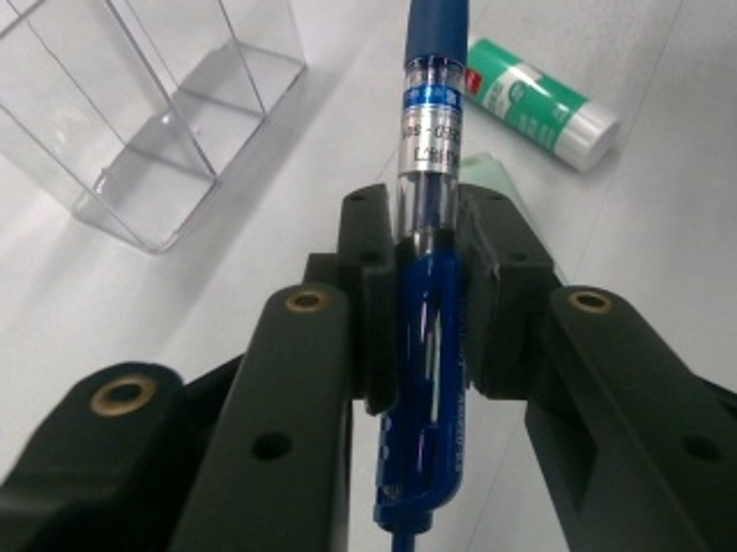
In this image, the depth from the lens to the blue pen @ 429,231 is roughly 0.090 metres.
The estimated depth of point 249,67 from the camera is 0.219 metres.
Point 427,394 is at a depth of 0.091 metres.
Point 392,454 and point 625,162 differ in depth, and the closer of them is point 392,454.
